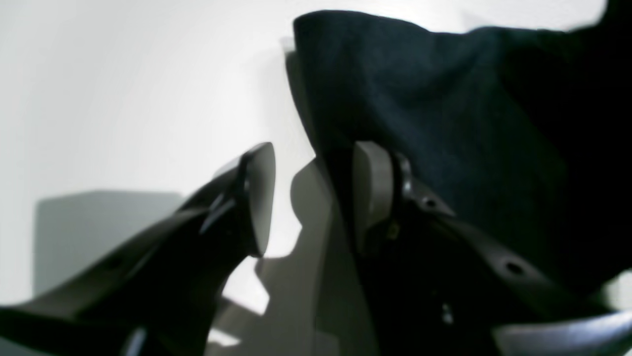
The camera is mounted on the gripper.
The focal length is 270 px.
### At what distance from the camera does the point at (11, 178) appear?
a) 106 millimeters
b) 217 millimeters
a

### At what distance from the camera does the point at (463, 56) appear?
a) 291 millimeters
b) 156 millimeters
c) 84 millimeters
b

### At what distance from the camera does the point at (298, 112) appear?
a) 149 millimeters
b) 294 millimeters
a

### At what distance from the camera does the point at (526, 160) appear?
a) 245 millimeters
b) 152 millimeters
b

### At what distance from the camera does the point at (509, 141) appear?
a) 153 millimeters
b) 245 millimeters
c) 391 millimeters
d) 625 millimeters
a

### At what distance from the camera does the point at (337, 235) appear?
a) 141 millimeters
b) 272 millimeters
c) 1019 millimeters
d) 527 millimeters
a

